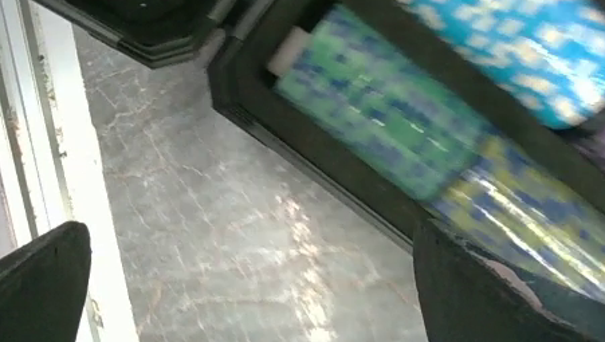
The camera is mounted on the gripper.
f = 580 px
[request] whether the surface at <566, 136> is farther from the viewer than the surface at <162, 334>
Write 1 for yes and 0 for no.
[reply] 0
[request] distance the surface at <162, 334> and the surface at <281, 255>
Give it in cm.
[reply] 7.5 centimetres
[request] i need the depth for the surface at <187, 255>
Give it in cm.
[reply] 28.3 centimetres
[request] The surface at <467, 63> and the surface at <201, 307>: which of them is farther from the lens?
[reply] the surface at <201, 307>
